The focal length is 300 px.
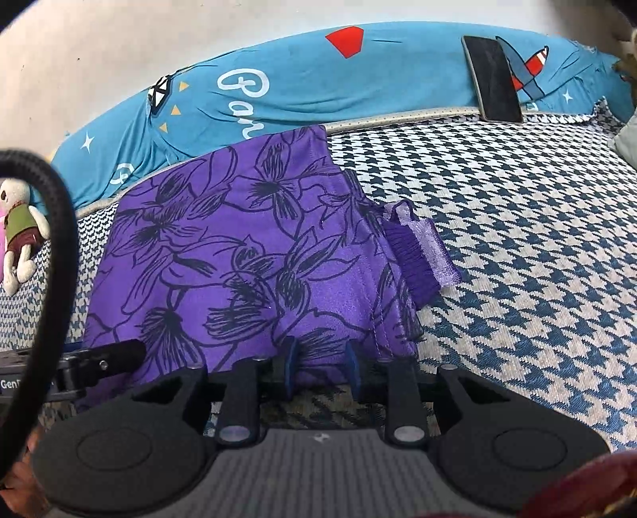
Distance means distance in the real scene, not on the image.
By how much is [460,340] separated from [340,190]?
0.141 m

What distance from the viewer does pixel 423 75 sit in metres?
0.366

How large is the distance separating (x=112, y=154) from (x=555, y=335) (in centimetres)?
68.2

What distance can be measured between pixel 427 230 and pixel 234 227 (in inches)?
5.50

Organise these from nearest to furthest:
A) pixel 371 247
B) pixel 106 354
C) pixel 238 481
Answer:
1. pixel 238 481
2. pixel 106 354
3. pixel 371 247

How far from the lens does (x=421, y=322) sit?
17.0 cm

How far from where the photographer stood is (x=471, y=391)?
0.242ft

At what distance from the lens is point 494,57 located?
1.056 ft

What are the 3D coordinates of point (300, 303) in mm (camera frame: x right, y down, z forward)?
(-12, 16, 178)

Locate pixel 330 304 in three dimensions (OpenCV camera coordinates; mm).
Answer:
(6, 16, 173)

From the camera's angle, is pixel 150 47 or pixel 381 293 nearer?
pixel 381 293

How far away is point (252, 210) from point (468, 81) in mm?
414

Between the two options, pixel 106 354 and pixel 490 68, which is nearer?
pixel 106 354

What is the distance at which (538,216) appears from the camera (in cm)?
21.2

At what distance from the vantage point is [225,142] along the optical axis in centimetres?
43.6

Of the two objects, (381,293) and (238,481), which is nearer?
(238,481)

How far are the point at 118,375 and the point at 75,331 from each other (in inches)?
6.82

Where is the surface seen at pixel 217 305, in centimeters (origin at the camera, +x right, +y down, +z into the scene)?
(-6.0, 1.6, 16.8)

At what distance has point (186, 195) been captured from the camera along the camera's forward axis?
262mm

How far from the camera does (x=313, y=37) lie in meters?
0.355

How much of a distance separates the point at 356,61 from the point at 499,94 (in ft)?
0.758

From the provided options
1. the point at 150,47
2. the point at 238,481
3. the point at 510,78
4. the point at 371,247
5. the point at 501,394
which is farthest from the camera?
the point at 150,47

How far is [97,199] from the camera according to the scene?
0.486m
